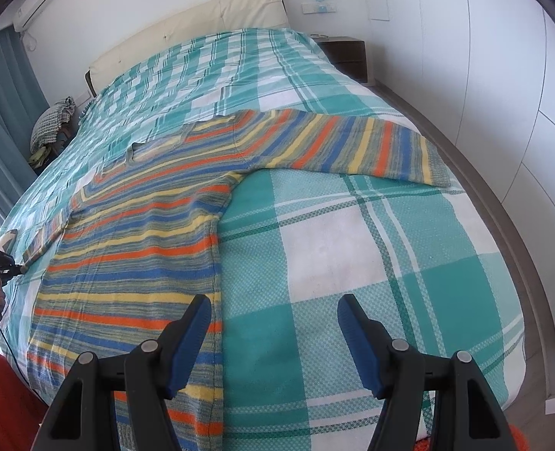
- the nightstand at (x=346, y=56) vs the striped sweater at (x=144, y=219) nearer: the striped sweater
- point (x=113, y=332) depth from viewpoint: 6.8 inches
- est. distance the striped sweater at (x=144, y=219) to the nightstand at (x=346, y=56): 61.4 inches
